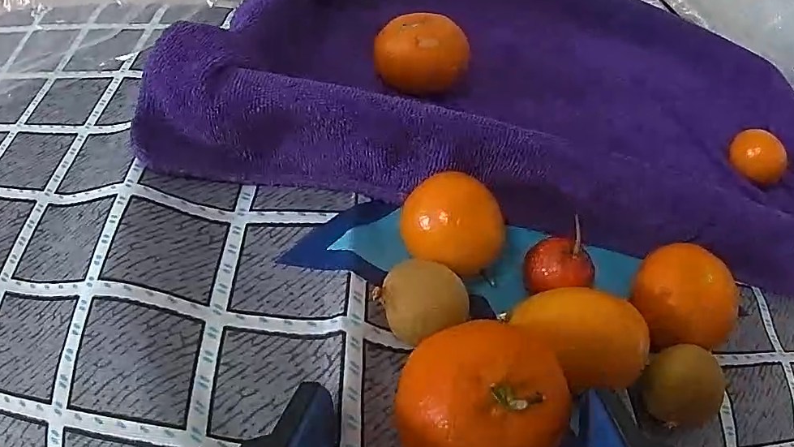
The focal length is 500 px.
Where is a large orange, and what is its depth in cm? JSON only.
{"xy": [483, 404], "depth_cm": 10.2}
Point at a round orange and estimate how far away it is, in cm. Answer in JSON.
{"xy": [684, 296], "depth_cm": 14.5}
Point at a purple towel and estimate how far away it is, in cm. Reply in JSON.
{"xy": [587, 108], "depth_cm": 23.8}
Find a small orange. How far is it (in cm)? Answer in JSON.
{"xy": [757, 156], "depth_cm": 22.4}
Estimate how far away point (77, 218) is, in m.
0.134
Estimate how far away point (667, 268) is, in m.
0.150
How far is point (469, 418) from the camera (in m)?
0.101
